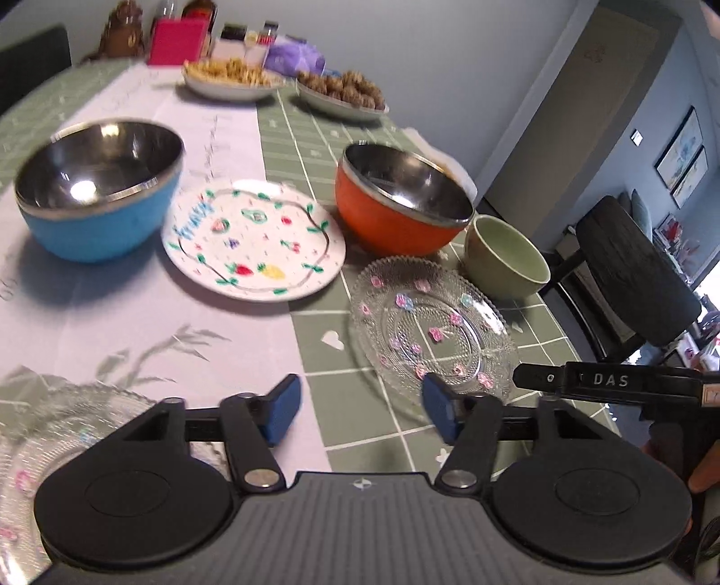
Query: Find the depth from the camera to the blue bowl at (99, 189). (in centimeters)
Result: It's about 18.8 cm away.
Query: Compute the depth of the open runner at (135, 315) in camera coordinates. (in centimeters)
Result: Depth: 17.7 cm.
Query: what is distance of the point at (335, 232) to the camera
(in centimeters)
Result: The camera is 28.7 cm from the point at (335, 232).
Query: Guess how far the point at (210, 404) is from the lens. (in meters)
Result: 0.164 m or so.
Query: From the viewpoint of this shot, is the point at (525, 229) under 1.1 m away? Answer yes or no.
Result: no
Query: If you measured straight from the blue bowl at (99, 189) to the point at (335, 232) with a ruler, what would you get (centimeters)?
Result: Straight line: 20.6 cm.
